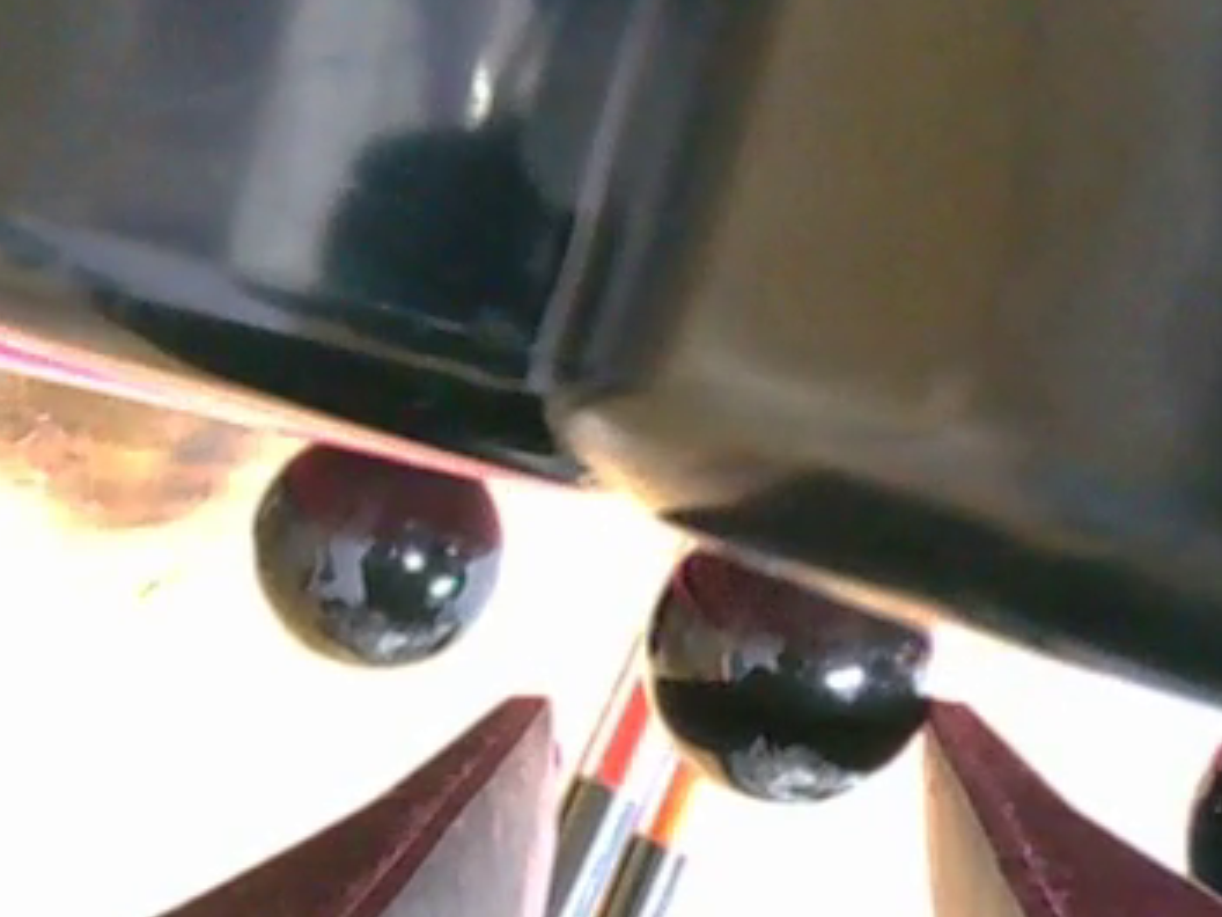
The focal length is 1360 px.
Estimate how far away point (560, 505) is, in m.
0.252
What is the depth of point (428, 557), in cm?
15.7
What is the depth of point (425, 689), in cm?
23.4
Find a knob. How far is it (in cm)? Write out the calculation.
Position in the image: (786, 672)
Opposite edges: (646, 643), (906, 740)
Size in pixels = sqrt((906 - 646)^2 + (740 - 643)^2) = 278 px
Physical size ≈ 2.7 cm
Depth = focal length * physical size / size in pixels = 1360 * 2.7 / 278 = 13.2 cm
